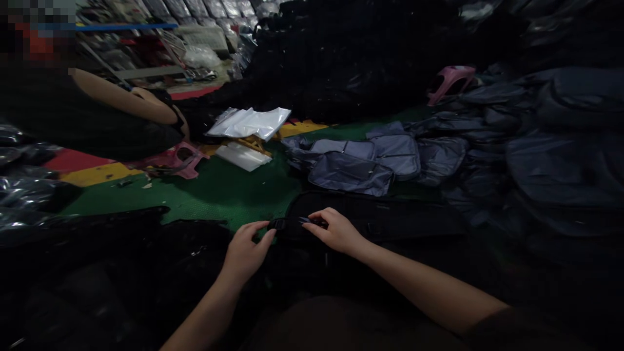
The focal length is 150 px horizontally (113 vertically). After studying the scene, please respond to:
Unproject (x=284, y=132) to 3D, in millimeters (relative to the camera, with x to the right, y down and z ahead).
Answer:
(-317, -595, 1541)

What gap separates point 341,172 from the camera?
0.923 metres

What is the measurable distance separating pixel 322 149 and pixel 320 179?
36.1cm

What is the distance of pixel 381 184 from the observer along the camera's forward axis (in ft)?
2.942

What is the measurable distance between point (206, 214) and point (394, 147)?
1.384m

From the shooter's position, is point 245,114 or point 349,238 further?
point 245,114

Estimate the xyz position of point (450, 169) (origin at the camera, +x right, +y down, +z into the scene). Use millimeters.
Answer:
(818, -66, 941)

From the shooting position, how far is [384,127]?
1.410 m

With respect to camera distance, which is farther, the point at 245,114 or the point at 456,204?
the point at 245,114

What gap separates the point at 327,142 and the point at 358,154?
306 mm

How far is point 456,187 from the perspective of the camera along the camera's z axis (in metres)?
0.986

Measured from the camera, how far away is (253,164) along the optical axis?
3.907 ft

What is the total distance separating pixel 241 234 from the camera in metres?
0.298

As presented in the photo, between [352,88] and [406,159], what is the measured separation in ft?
3.241

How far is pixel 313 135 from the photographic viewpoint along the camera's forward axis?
142.0 cm

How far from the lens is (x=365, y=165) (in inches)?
36.92

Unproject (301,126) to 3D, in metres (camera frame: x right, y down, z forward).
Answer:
(-0.152, -0.700, 1.591)

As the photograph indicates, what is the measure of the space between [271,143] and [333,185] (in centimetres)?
84.6

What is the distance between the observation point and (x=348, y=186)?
912 millimetres

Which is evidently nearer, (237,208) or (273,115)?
(237,208)

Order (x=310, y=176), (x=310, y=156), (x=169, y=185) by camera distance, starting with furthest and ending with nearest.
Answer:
1. (x=169, y=185)
2. (x=310, y=156)
3. (x=310, y=176)

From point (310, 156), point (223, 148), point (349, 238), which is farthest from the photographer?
point (223, 148)

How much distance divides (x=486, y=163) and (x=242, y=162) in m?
1.626
